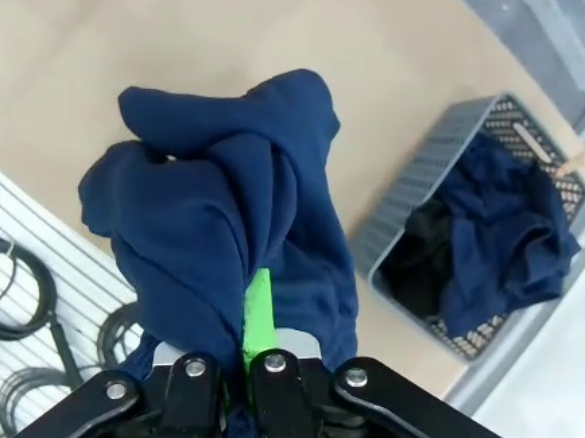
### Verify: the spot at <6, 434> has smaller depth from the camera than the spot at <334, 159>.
no

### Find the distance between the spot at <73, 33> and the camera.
54.6 centimetres

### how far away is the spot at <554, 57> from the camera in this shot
168.7 centimetres

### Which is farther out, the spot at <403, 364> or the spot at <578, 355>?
the spot at <578, 355>

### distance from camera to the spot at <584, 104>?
175.7 centimetres

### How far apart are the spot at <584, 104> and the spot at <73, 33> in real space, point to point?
193.5 centimetres

